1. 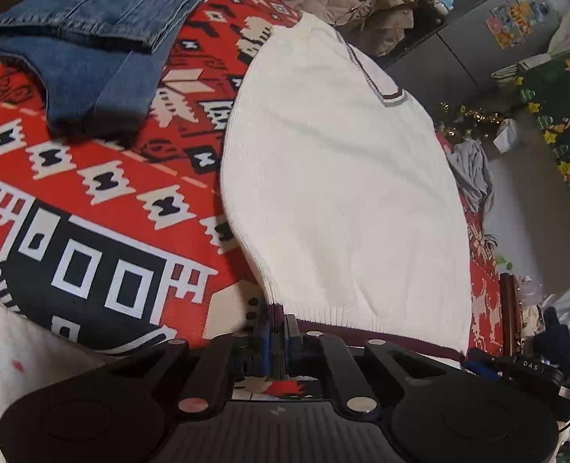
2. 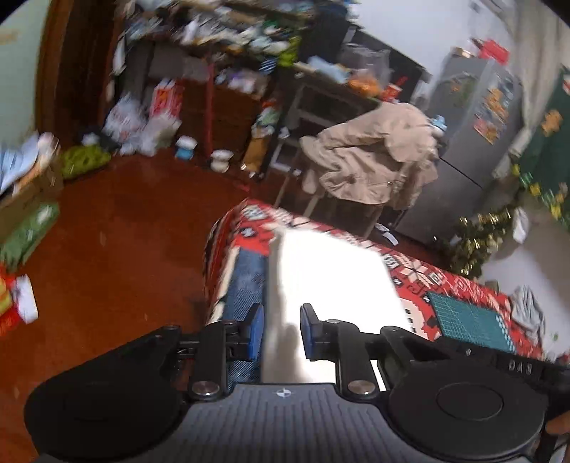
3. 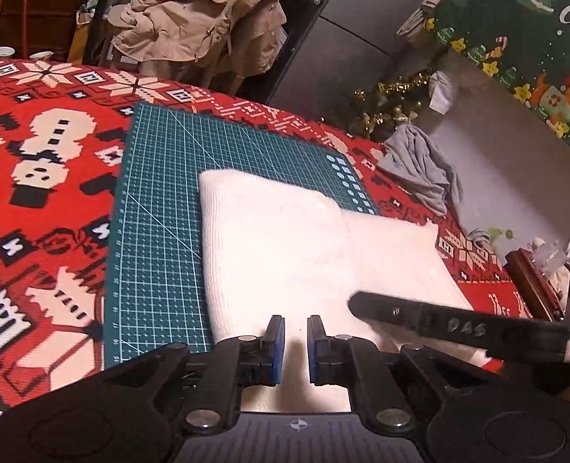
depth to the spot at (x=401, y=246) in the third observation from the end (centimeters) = 29.5
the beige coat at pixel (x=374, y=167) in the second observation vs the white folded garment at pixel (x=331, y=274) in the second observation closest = white folded garment
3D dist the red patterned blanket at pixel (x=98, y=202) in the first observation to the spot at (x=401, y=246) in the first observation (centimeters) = 28.5
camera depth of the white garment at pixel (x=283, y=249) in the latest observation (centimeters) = 22.5
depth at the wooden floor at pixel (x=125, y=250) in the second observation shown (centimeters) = 88.4
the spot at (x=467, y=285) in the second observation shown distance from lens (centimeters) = 52.9
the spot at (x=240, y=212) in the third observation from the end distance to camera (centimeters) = 19.2
